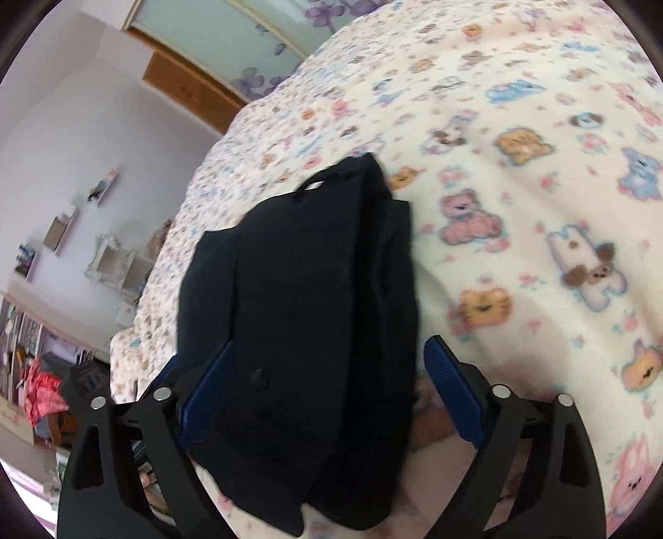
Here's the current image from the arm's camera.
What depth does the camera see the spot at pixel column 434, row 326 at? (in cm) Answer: 11.0 centimeters.
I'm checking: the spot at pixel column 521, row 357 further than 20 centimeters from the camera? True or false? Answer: False.
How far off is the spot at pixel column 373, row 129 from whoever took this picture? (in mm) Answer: 220 millimeters.
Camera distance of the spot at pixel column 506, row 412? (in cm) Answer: 5.4 centimeters.
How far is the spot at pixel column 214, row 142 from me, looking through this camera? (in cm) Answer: 289.1 centimeters.
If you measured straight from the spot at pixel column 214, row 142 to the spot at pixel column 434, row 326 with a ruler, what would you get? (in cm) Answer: 366.7 centimeters.
